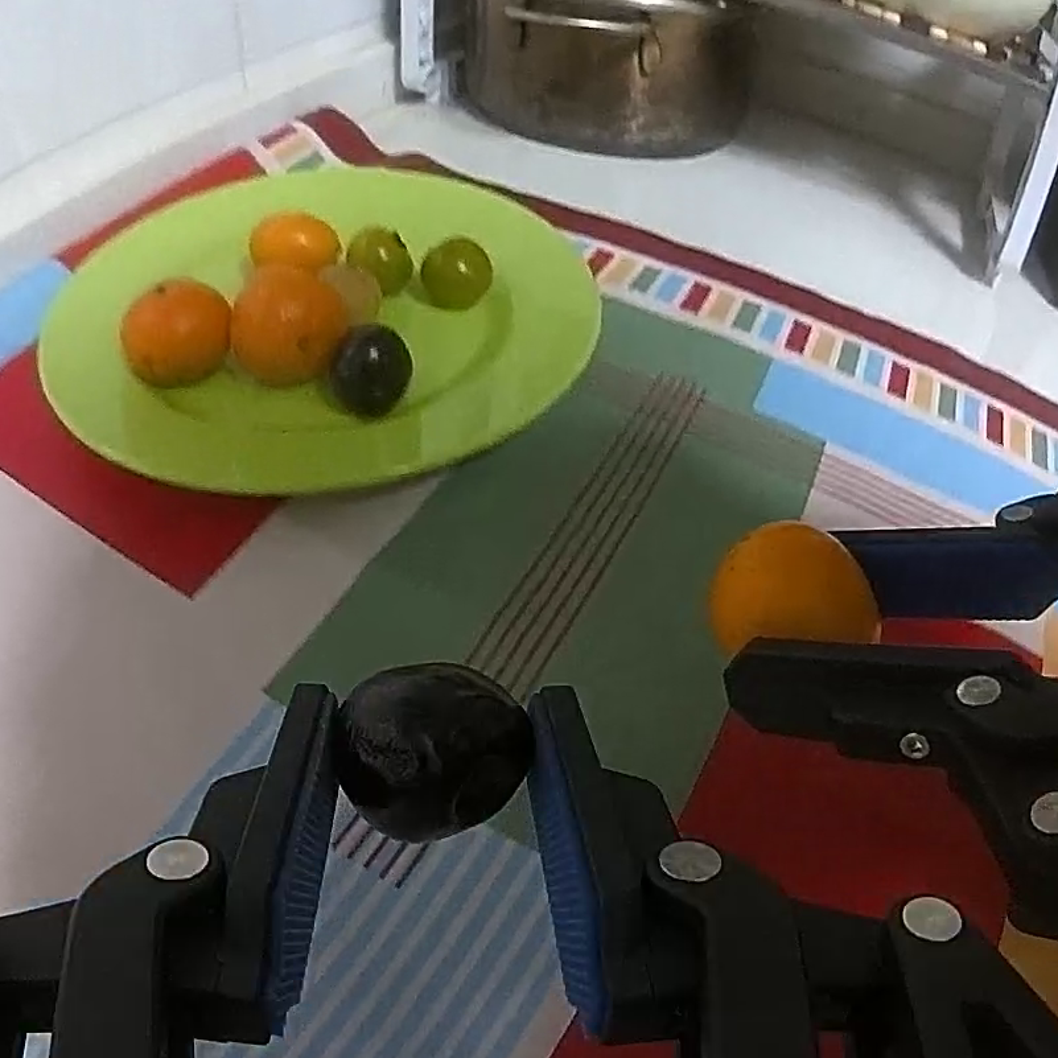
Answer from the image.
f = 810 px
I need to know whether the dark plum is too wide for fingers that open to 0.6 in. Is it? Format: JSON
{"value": true}

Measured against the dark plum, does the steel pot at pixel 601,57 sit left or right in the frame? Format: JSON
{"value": "right"}

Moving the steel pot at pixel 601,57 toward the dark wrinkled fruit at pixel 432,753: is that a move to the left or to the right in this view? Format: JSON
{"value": "left"}

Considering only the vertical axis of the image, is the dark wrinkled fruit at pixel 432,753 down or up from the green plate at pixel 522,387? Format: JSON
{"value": "down"}

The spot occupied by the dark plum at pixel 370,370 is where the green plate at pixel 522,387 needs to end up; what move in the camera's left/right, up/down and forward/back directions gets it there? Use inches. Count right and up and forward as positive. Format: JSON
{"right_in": -2.0, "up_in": 0.2, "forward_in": -0.3}

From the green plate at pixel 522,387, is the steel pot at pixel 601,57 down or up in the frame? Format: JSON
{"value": "up"}

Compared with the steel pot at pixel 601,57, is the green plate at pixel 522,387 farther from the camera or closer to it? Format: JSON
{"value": "closer"}

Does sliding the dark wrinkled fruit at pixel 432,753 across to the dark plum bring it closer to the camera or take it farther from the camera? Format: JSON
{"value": "farther"}

